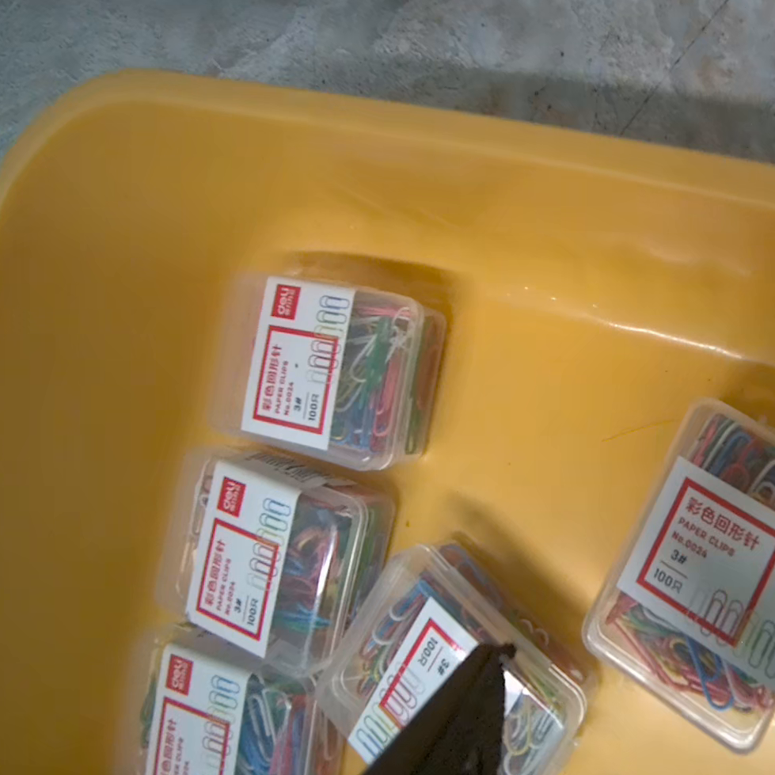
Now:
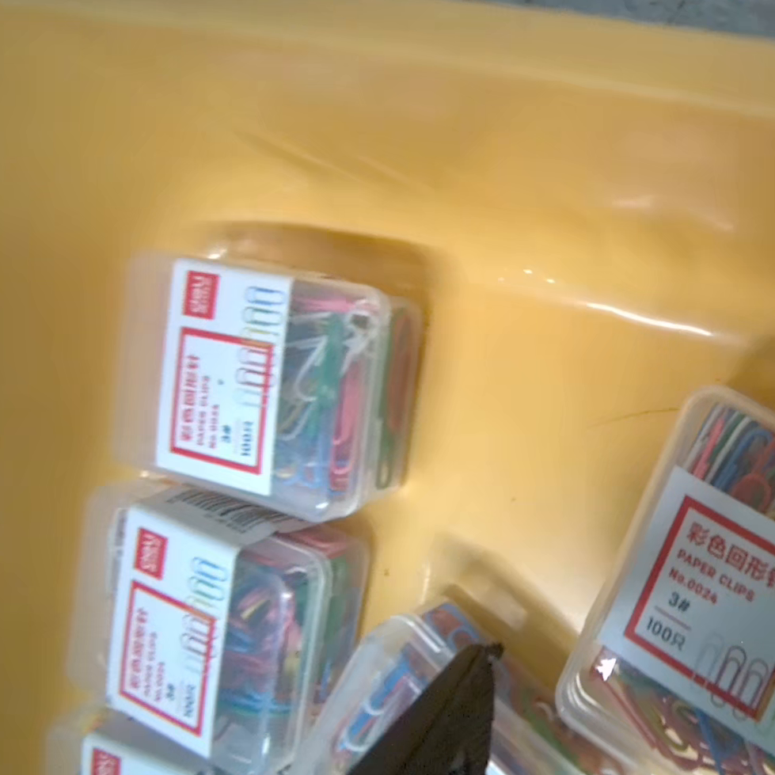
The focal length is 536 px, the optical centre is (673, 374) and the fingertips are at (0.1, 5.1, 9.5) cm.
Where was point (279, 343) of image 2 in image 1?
[342, 337]
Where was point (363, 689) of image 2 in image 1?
[389, 600]
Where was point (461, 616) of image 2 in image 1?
[464, 554]
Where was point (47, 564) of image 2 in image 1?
[144, 511]
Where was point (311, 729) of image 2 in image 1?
[343, 641]
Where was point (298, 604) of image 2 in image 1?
[340, 541]
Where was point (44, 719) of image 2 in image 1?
[128, 638]
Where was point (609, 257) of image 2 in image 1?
[587, 280]
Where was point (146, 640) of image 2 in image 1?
[222, 565]
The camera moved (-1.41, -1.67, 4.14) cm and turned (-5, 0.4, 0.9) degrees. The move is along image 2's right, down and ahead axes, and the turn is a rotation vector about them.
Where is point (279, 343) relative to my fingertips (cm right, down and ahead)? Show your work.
In image 1: (342, 337)
Lens distortion: small
Without the rotation = (342, 337) rotated by (5, -0.4, -0.9) degrees = (333, 295)
Disparity in x = 333 − 279 = 54 px
Pixels from centre = 333 − 673 = -340 px
Depth = (focal length × move right − pixels from centre × move ahead) / disparity = (536 × (-1.41) − (-340) × 4.14) / 54 = (-755.76 − (-1407.6)) / 54 = 651.84 / 54 = 12.1 cm
Right of the camera = (x − centre x) × depth / focal length = (279 − 673) × 12.1 / 536 = -8.9 cm
Down from the camera = (y − centre y) × depth / focal length = (343 − 374) × 12.1 / 536 = -0.7 cm
From the fingertips = (right, down, depth) − fingertips = (-8.9, -0.7, 12.1) − (0.1, 5.1, 9.5) = (-9.0, -5.8, 2.6) cm
Is that point where the fingertips would close? no
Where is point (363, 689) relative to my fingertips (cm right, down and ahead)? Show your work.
In image 1: (389, 600)
Lens distortion: small
Without the rotation = (389, 600) rotated by (5, -0.4, -0.9) degrees = (397, 552)
Disparity in y = 552 − 689 = -137 px
Pixels from centre = 552 − 374 = 178 px
Depth = (focal length × move down − pixels from centre × move ahead) / disparity = (536 × (-1.67) − 178 × 4.14) / (-137) = (-895.12 − 736.92) / (-137) = -1632.04 / (-137) = 11.9 cm
Right of the camera ≈ -6.9 cm
Down from the camera ≈ 6.6 cm
From the fingertips = (right, down, depth) − fingertips = (-6.9, 6.6, 11.9) − (0.1, 5.1, 9.5) = (-7.0, 1.5, 2.4) cm
Is that point where the fingertips would close? no
